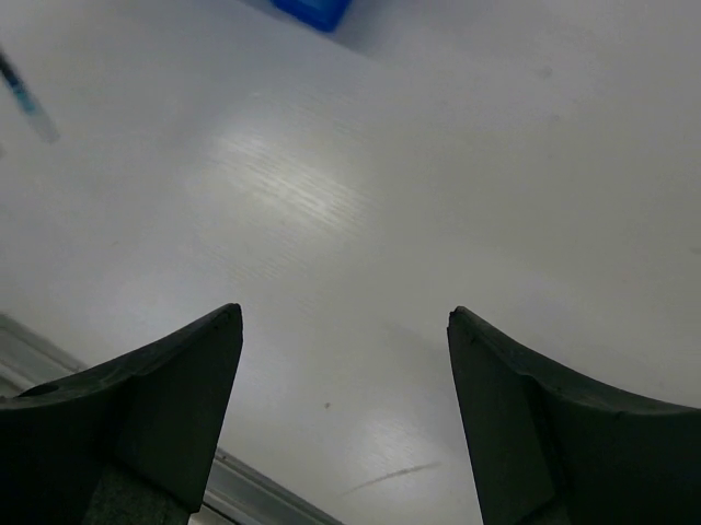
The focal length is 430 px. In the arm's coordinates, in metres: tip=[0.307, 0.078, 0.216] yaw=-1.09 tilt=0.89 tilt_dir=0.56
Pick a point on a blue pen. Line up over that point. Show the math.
Blue pen: at (27, 103)
Going straight down, the gripper lands at: (380, 286)
Error right in the image ≈ -0.313 m
Error up in the image ≈ 0.162 m
Image right, in the arm's axes = (cos(yaw), sin(yaw)) = (cos(-1.09), sin(-1.09)) = (0.462, -0.887)
Image up, in the arm's axes = (-sin(yaw), cos(yaw)) = (0.887, 0.462)
Move = error right × image right + error up × image up = -0.313 × (0.462, -0.887) + 0.162 × (0.887, 0.462) = (-0.001, 0.352) m
Target = tip + move = (0.307, 0.078) + (-0.001, 0.352) = (0.306, 0.430) m
Length of the move = √((-0.001)² + 0.352²) = 0.352 m
Lined up before moving (within 0.02 m)? 0.352 ≥ 0.02, so no
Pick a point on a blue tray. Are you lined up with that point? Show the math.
Blue tray: at (322, 15)
Going straight down, the gripper lands at: (380, 286)
Error right in the image ≈ -0.042 m
Error up in the image ≈ 0.208 m
Image right, in the arm's axes = (cos(yaw), sin(yaw)) = (cos(-1.09), sin(-1.09)) = (0.462, -0.887)
Image up, in the arm's axes = (-sin(yaw), cos(yaw)) = (0.887, 0.462)
Move = error right × image right + error up × image up = -0.042 × (0.462, -0.887) + 0.208 × (0.887, 0.462) = (0.165, 0.133) m
Target = tip + move = (0.307, 0.078) + (0.165, 0.133) = (0.472, 0.211) m
Length of the move = √(0.165² + 0.133²) = 0.212 m
Lined up (within 0.02 m)? 0.212 ≥ 0.02, so no
